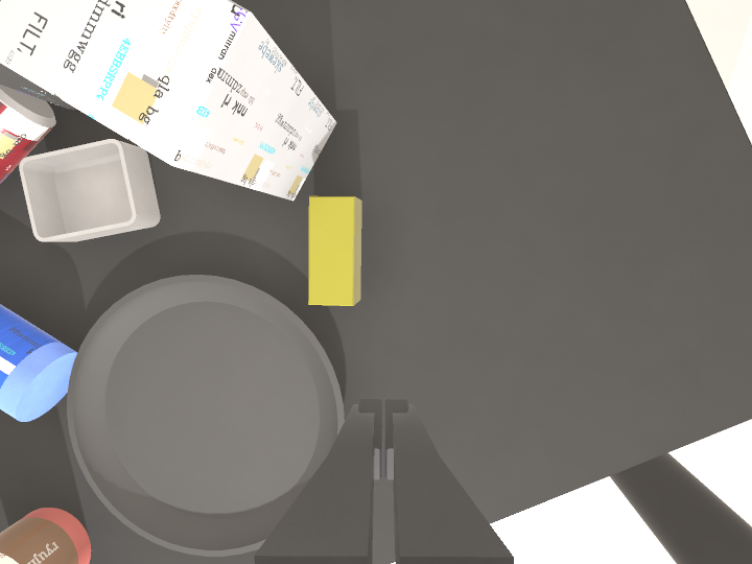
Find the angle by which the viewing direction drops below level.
82°
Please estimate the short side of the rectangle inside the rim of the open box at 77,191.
5.3 cm
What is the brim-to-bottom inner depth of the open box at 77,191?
2.9 cm
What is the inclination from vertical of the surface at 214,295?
58°
